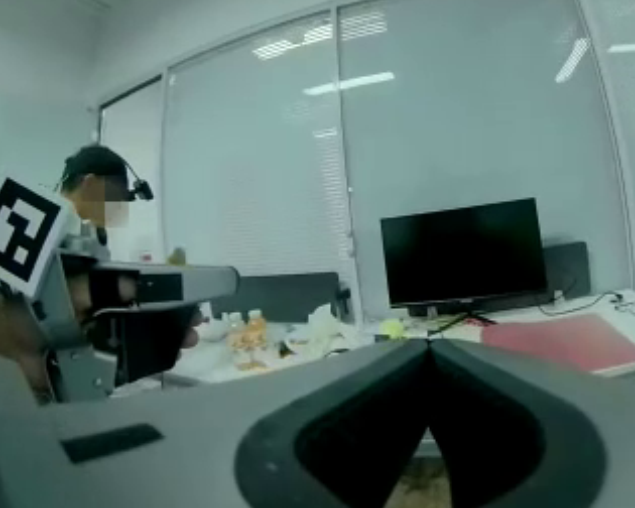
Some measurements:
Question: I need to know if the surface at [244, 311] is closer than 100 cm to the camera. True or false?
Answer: False.

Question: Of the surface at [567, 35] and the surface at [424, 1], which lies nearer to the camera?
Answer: The surface at [567, 35].

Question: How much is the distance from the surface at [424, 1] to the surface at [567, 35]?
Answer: 74.0 cm.

